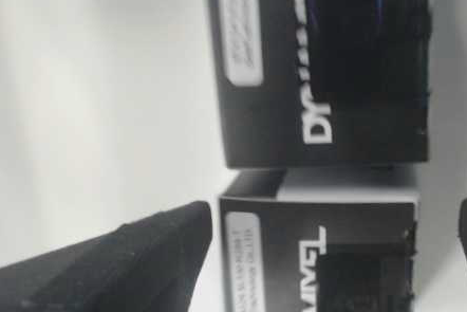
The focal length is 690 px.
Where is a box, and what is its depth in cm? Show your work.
Position in the image: (318, 245)
Edge pixels: (224, 288), (411, 288)
Size in pixels = 411 - 224 = 187 px
Real size ≈ 4.5 cm
Distance from the camera = focal length · real size / size in pixels = 690 · 4.5 / 187 = 16.6 cm
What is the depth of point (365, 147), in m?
0.143
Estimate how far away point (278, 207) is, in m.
0.157
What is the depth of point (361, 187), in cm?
16.3
